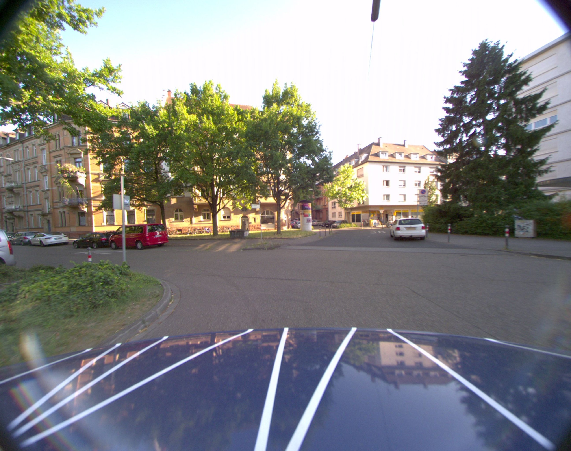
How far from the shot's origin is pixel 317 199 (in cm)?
6245

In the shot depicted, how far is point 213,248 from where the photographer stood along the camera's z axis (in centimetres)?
1412

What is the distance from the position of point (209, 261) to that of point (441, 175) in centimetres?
1881

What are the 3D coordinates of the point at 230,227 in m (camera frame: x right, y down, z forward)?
(-8.92, -0.01, 31.91)

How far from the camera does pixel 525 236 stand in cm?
1197

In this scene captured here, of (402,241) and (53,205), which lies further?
(53,205)

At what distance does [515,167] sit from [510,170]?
1005 mm

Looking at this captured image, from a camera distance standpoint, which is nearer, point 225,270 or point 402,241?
point 225,270

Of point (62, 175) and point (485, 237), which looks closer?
point (485, 237)

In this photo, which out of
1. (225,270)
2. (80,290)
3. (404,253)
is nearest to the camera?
(80,290)

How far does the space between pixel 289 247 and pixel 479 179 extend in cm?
1440

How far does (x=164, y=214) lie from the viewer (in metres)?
29.7

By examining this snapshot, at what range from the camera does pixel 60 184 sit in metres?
28.6

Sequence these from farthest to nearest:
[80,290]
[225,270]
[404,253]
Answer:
[404,253], [225,270], [80,290]

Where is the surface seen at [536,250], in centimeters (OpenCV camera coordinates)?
(1036, 93, 833)

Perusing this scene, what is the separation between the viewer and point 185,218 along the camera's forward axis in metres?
30.1

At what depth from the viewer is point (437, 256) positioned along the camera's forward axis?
8209mm

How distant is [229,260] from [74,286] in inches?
217

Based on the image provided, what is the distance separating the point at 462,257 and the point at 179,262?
11954mm

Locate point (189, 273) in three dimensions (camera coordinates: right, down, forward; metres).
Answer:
(-3.46, 1.65, 7.18)

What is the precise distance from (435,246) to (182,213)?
102 feet

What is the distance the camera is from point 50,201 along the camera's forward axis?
29567mm

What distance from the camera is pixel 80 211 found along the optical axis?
2808 centimetres
